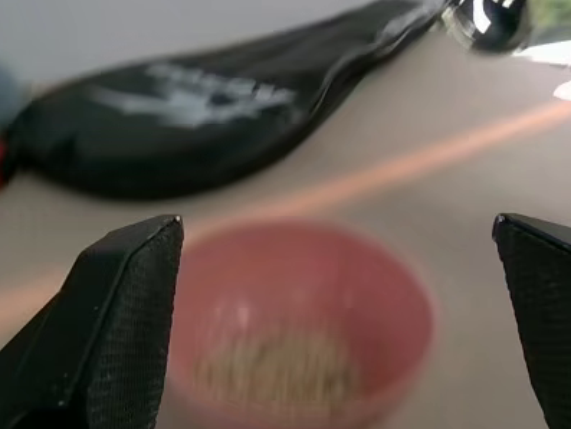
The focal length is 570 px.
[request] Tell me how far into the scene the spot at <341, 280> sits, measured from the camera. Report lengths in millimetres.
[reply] 299 mm.
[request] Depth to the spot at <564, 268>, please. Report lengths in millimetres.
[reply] 79 mm.
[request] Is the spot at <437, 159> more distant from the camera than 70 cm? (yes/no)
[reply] No.
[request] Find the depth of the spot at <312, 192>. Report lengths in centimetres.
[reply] 44.2 cm.
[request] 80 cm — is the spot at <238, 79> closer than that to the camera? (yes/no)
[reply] Yes.
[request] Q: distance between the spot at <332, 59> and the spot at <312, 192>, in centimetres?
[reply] 21.1 cm.
